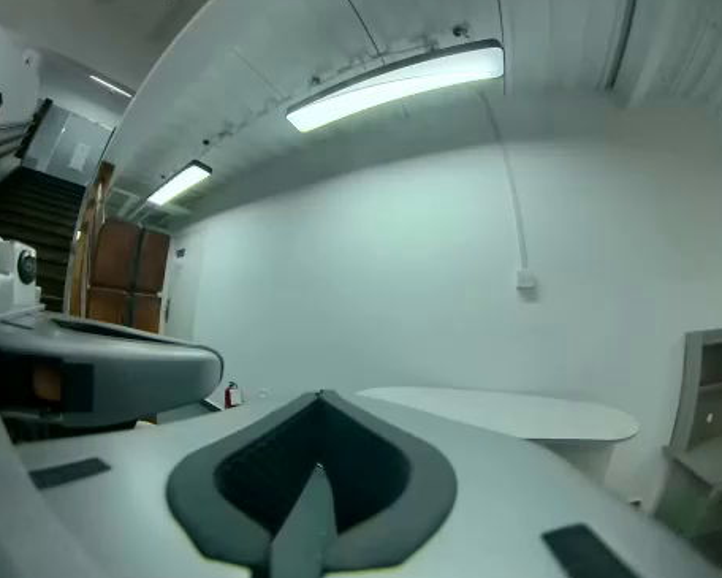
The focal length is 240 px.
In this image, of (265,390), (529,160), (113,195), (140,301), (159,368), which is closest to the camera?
(159,368)

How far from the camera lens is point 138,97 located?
85.2 cm

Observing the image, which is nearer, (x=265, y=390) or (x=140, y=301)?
(x=140, y=301)

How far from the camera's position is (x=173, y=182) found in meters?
1.75

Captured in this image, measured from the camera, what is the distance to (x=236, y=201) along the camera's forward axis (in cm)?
231.8

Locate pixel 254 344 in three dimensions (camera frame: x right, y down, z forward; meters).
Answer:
(-0.916, 0.492, 1.913)

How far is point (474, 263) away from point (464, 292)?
0.16 meters

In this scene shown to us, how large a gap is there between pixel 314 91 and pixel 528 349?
2003 millimetres

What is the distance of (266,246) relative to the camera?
6.541ft

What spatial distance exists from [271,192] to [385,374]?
73.66 inches

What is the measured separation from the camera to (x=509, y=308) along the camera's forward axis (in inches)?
46.16

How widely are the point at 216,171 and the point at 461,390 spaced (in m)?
3.04

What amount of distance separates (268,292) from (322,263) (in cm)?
58.1

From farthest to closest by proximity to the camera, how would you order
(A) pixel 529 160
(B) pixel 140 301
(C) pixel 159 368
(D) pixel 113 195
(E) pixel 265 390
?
(D) pixel 113 195
(E) pixel 265 390
(A) pixel 529 160
(B) pixel 140 301
(C) pixel 159 368

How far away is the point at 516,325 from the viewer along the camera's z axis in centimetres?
114.5

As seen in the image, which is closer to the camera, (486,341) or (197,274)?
(486,341)

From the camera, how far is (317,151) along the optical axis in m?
1.88

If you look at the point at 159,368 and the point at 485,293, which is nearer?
the point at 159,368

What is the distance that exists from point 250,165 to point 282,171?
0.50 metres

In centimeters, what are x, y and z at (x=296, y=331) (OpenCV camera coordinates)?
(-47.4, 32.4, 172.5)

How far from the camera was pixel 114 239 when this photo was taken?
33.2 centimetres

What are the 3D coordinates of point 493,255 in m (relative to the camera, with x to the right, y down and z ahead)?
(0.721, -0.173, 1.234)

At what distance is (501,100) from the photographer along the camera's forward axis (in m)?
1.25
